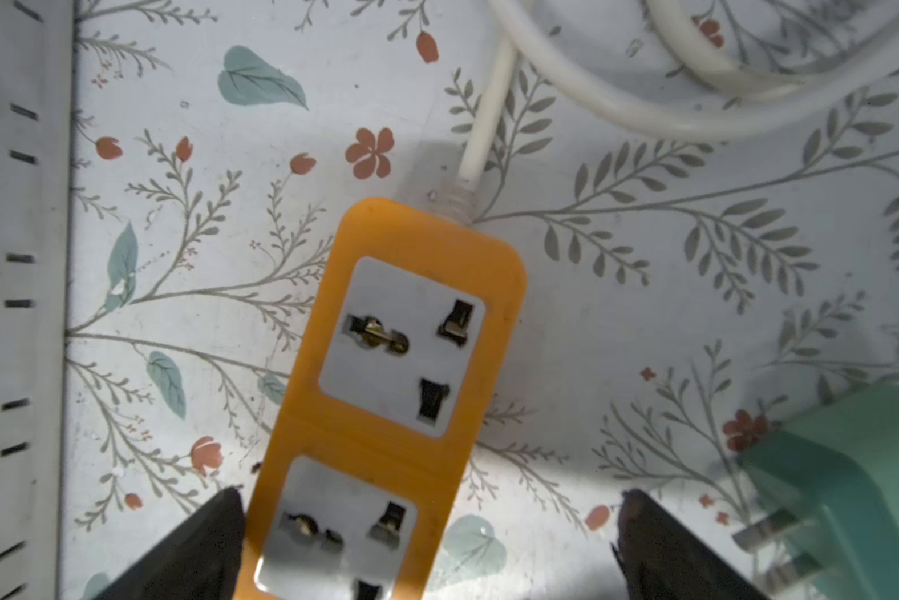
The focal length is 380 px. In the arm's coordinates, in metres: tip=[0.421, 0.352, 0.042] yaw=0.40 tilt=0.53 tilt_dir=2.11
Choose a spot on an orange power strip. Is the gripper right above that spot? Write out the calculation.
Orange power strip: at (370, 448)
Where the gripper would land: (437, 513)
Offset right in the picture ≈ -0.017 m
Offset up in the picture ≈ 0.015 m
Picture right, in the arm's axes = (cos(yaw), sin(yaw)) = (cos(0.40), sin(0.40)) = (0.921, 0.389)
Picture up, in the arm's axes = (-sin(yaw), cos(yaw)) = (-0.389, 0.921)
Move = offset right × picture right + offset up × picture up = -0.017 × (0.921, 0.389) + 0.015 × (-0.389, 0.921) = (-0.021, 0.007) m
Target = tip + move = (0.421, 0.352) + (-0.021, 0.007) = (0.400, 0.359) m
Length of the move = √((-0.021)² + 0.007²) = 0.022 m
Lined up (within 0.02 m)? 0.022 ≥ 0.02, so no
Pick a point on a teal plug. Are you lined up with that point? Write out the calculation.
Teal plug: at (876, 476)
Where the gripper would land: (437, 513)
Offset right in the picture ≈ 0.103 m
Offset up in the picture ≈ 0.011 m
Picture right, in the arm's axes = (cos(yaw), sin(yaw)) = (cos(0.40), sin(0.40)) = (0.921, 0.389)
Picture up, in the arm's axes = (-sin(yaw), cos(yaw)) = (-0.389, 0.921)
Move = offset right × picture right + offset up × picture up = 0.103 × (0.921, 0.389) + 0.011 × (-0.389, 0.921) = (0.091, 0.050) m
Target = tip + move = (0.421, 0.352) + (0.091, 0.050) = (0.512, 0.402) m
Length of the move = √(0.091² + 0.050²) = 0.104 m
Lined up (within 0.02 m)? 0.104 ≥ 0.02, so no
